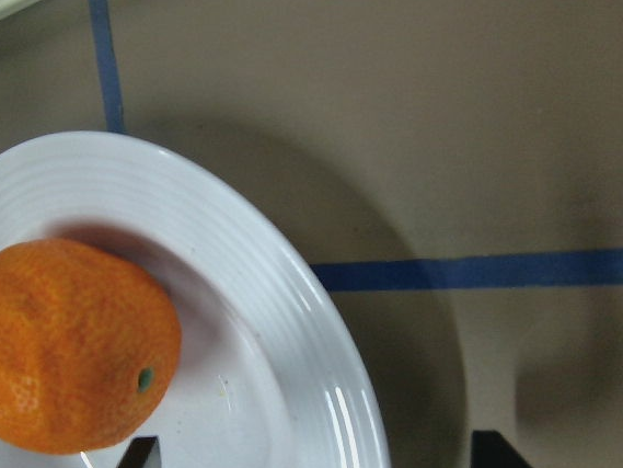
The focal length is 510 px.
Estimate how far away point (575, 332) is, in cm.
14.2
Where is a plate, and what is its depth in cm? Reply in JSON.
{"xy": [266, 422], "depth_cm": 18.4}
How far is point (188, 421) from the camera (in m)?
0.207
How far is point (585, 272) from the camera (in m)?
0.139
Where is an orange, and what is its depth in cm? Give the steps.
Location: (59, 343)
Opposite edges: (19, 446), (98, 250)
Size in pixels = sqrt((98 - 19)^2 + (446 - 250)^2) = 211 px
Physical size ≈ 6.5 cm
Depth = focal length * physical size / size in pixels = 510 * 6.5 / 211 = 15.7 cm
